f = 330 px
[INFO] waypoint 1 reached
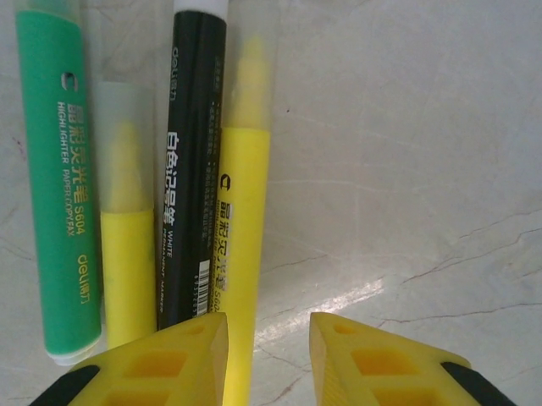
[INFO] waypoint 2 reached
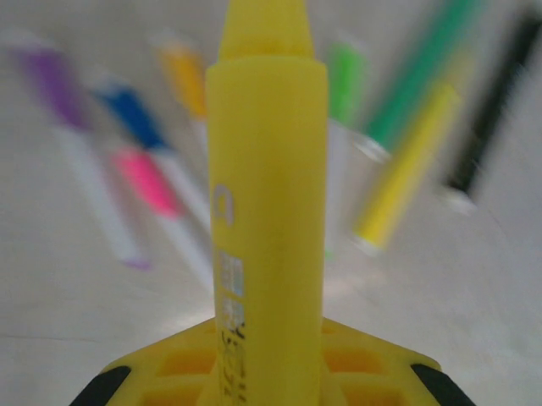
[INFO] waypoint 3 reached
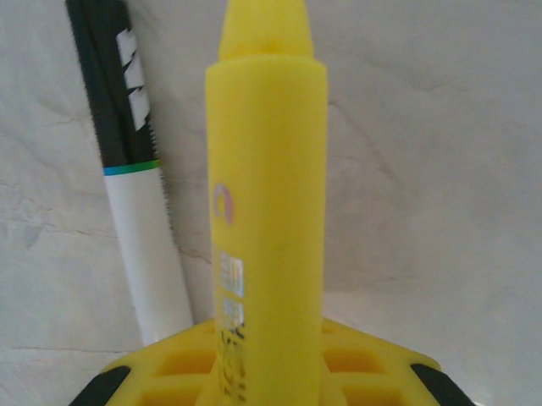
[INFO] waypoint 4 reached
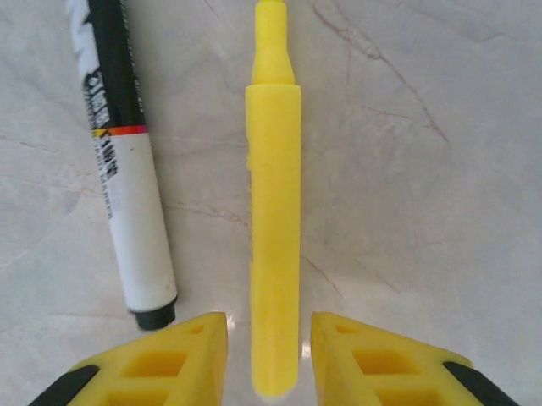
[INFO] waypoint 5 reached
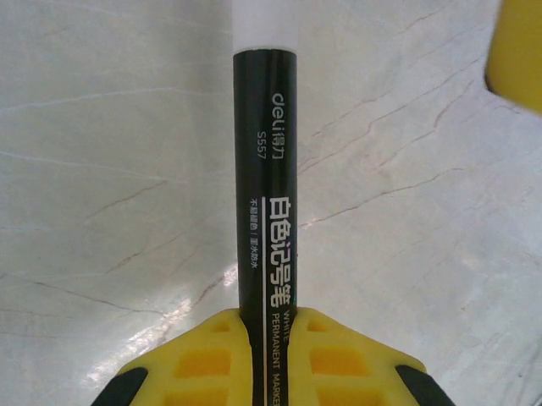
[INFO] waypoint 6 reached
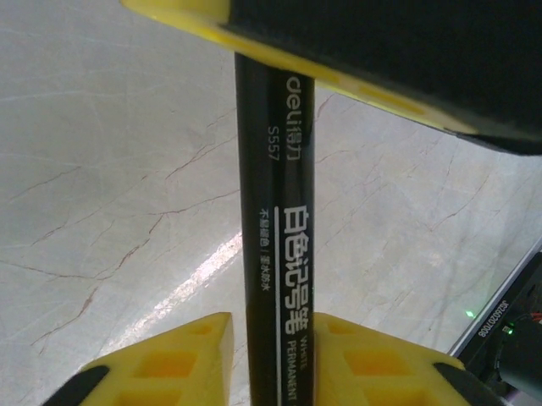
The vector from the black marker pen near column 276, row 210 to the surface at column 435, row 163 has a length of 8 in.
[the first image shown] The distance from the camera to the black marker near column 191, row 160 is 4 in.
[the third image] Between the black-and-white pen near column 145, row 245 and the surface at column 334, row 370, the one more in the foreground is the surface at column 334, row 370.
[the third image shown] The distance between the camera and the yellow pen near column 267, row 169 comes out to 2 in.
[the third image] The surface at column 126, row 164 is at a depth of 3 in.
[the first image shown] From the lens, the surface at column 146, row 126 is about 4 in away.
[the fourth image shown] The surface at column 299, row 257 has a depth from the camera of 4 in.
